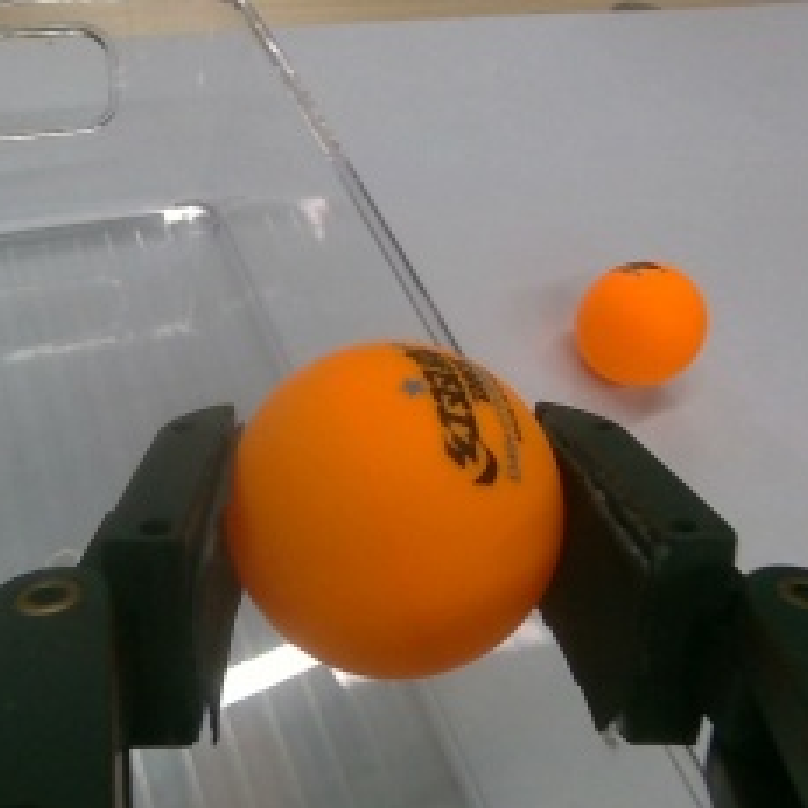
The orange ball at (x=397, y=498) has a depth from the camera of 67 millimeters.
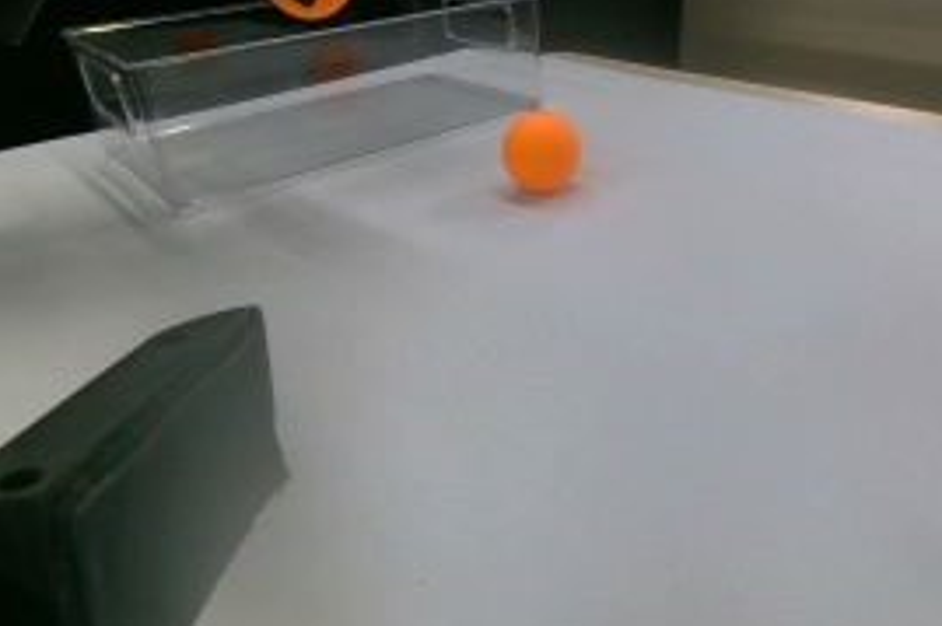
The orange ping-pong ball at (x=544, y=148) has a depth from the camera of 371 millimeters.
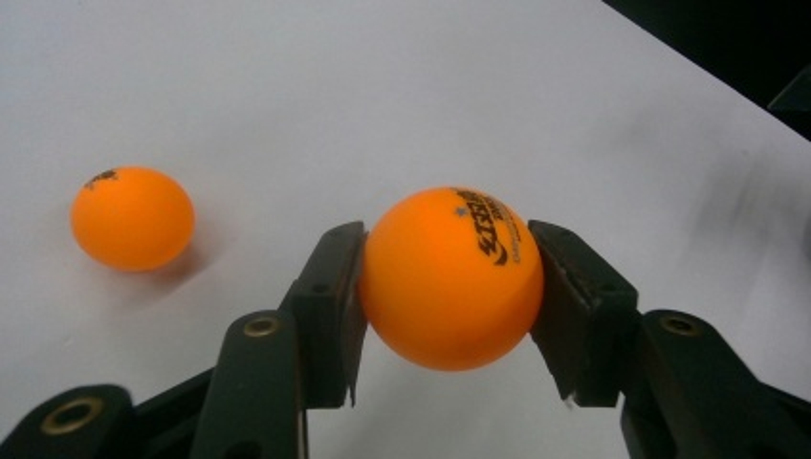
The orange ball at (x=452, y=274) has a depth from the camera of 66 millimeters.
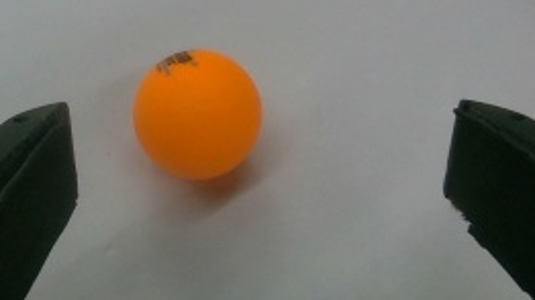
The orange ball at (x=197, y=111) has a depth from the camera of 124 millimeters.
